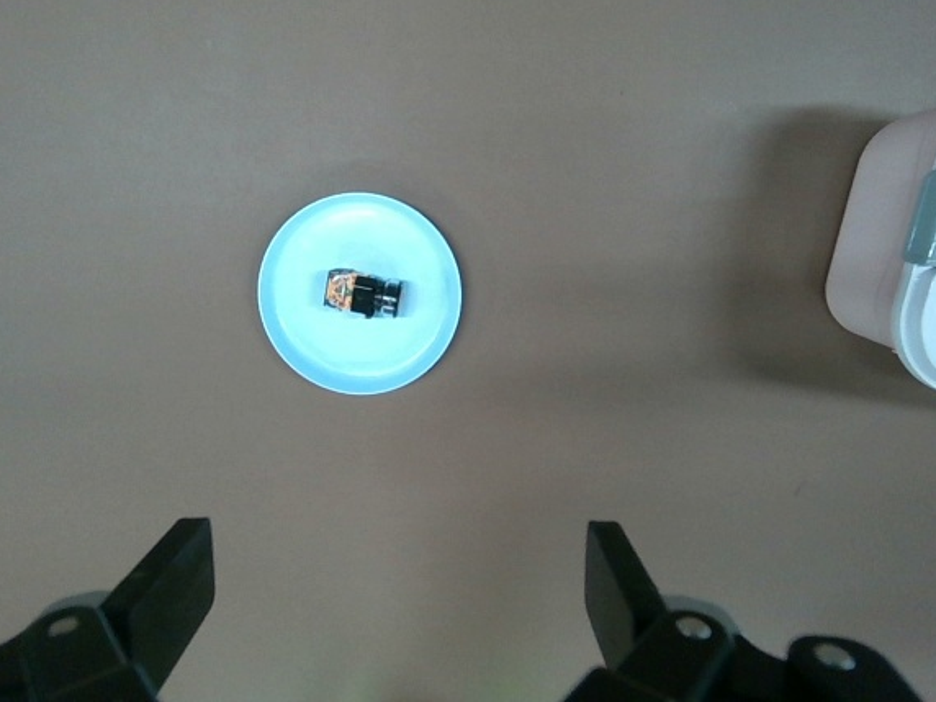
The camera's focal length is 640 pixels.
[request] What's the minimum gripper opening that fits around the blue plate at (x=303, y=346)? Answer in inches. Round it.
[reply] 7 in
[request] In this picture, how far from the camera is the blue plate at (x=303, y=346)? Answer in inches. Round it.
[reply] 24 in
